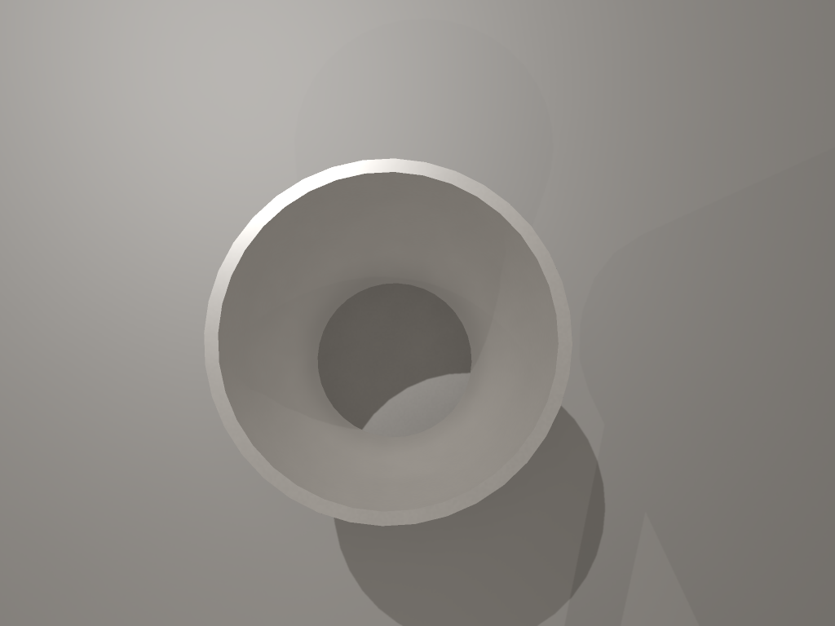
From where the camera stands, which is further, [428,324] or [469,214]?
[428,324]

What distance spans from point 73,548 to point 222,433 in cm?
5.9

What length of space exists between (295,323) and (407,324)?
47 millimetres

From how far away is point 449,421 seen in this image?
11.03 inches

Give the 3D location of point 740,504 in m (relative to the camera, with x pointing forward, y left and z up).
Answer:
(0.294, -0.103, -0.061)

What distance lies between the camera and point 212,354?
195mm

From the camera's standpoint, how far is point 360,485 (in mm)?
215

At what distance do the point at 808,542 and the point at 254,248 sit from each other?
205 mm

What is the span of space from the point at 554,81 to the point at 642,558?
0.16 meters

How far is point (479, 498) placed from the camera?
19.3 cm

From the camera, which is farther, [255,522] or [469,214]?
[255,522]

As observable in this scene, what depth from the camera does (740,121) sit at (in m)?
0.31

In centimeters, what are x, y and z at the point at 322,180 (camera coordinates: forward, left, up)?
(19.9, 2.1, 2.9)

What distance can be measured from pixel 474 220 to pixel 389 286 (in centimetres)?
8.6

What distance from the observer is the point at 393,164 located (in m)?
0.20

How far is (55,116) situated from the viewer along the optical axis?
0.996ft

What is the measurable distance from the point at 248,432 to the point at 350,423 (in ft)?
0.31

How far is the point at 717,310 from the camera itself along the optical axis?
0.30m

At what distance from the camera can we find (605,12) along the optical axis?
0.31 metres

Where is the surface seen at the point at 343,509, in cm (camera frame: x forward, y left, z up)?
(19.3, 1.6, -4.1)
